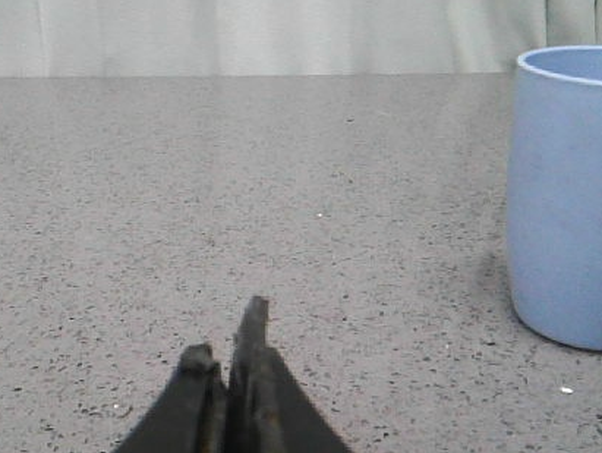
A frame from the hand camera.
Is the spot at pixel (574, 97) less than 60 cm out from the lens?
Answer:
Yes
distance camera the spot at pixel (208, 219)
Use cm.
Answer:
41
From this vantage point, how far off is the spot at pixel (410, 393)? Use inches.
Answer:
10
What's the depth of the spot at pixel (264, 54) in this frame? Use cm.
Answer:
76
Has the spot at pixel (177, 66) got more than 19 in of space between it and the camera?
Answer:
Yes
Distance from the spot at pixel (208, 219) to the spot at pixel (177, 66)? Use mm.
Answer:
398
